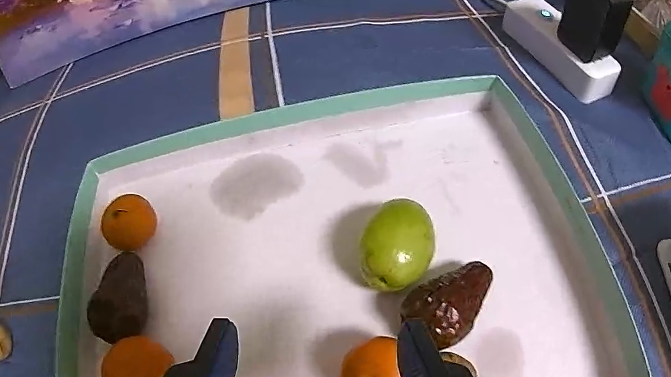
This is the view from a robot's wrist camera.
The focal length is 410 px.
Q1. Let me know the depth of the power strip.
A1. The camera is 28.4 centimeters from the power strip.

Q2. Does the green apple at (399, 236) have a width larger than 6.7 centimeters?
A2. no

Q3. Between the dark scaly fruit at (447, 302) and the white tray, which is nearer the lens?
A3. The nearer one is the dark scaly fruit.

Q4. Between the dark scaly fruit at (447, 302) and the power strip at (533, 20), what's the distance?
A4. Close to 27.1 centimeters.

